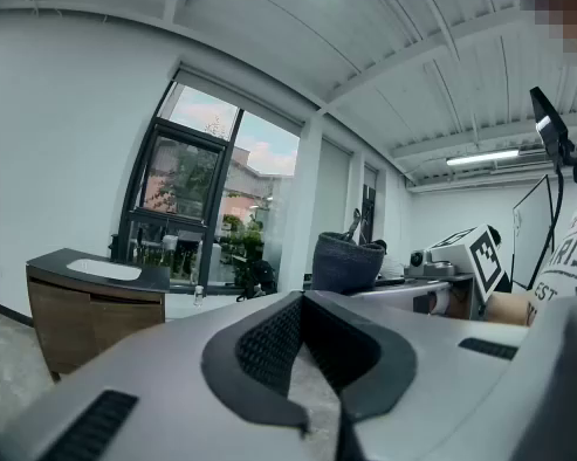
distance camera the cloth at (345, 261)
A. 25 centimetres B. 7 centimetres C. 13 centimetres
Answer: C
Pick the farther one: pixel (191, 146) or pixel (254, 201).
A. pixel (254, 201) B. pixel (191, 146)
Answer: A
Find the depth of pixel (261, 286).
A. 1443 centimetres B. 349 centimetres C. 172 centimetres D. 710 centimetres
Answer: C
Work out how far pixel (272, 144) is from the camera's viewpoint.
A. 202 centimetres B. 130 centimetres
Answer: A
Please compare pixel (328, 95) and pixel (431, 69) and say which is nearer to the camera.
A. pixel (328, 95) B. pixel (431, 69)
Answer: B
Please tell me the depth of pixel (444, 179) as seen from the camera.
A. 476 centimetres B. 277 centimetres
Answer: B
